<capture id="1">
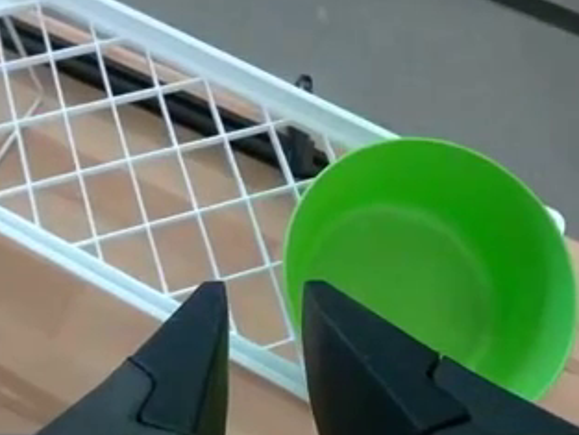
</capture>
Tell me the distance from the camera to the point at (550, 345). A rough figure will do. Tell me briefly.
The depth is 252 mm.
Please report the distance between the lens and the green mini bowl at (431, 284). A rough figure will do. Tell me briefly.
Depth: 285 mm.
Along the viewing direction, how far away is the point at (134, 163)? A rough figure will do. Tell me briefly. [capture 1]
Estimated at 444 mm.
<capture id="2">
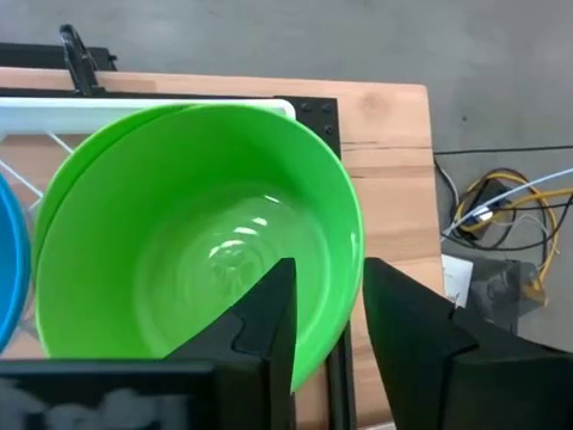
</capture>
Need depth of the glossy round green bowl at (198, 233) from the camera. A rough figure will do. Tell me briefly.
178 mm from the camera.
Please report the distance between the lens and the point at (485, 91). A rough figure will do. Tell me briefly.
It's roughly 1436 mm from the lens.
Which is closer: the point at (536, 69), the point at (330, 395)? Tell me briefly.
The point at (330, 395) sits closer.
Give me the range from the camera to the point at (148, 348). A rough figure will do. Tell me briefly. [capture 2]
156 mm, roughly.
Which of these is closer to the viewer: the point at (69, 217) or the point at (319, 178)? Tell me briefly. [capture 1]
Looks like the point at (319, 178).
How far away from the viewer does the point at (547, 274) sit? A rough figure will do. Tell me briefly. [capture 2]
1460 mm from the camera.
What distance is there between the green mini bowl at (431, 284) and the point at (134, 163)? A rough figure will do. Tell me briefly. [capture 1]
That's roughly 251 mm.
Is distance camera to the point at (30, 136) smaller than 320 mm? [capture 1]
no
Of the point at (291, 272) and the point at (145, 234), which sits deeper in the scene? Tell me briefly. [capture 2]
The more distant is the point at (145, 234).
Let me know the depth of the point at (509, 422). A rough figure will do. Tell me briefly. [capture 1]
I'd estimate 64 mm.
